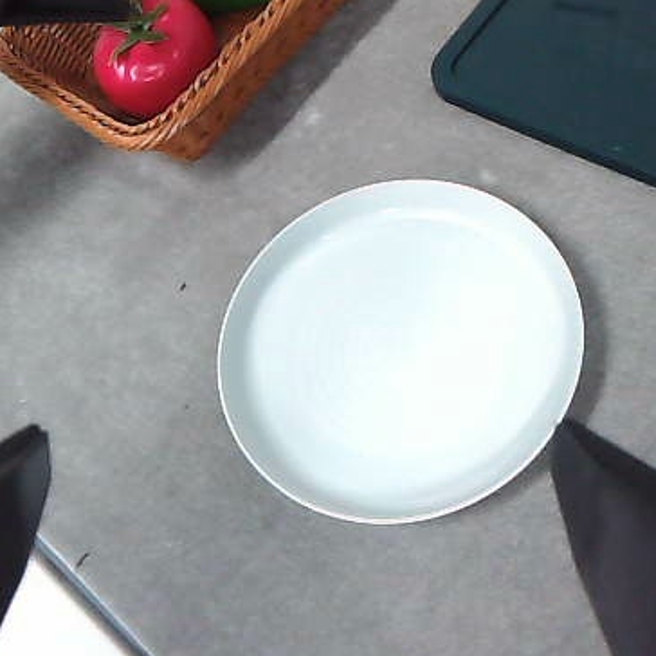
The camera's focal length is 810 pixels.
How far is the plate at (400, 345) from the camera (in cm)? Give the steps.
Actual size ≈ 18.4 cm
Edge pixels: (218, 352), (581, 352)
Size in the image = 581 - 218 = 363 px
Depth = focal length · actual size / size in the image = 810 · 18.4 / 363 = 41.1 cm
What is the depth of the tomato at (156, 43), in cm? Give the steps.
Actual size ≈ 7.6 cm
Edge pixels: (107, 93), (195, 5)
Size in the image = √((195 - 107)² + (93 - 5)²) = 124 px
Depth = focal length · actual size / size in the image = 810 · 7.6 / 124 = 49.6 cm
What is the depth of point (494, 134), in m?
0.466
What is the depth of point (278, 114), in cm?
53.1
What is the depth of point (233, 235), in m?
0.495
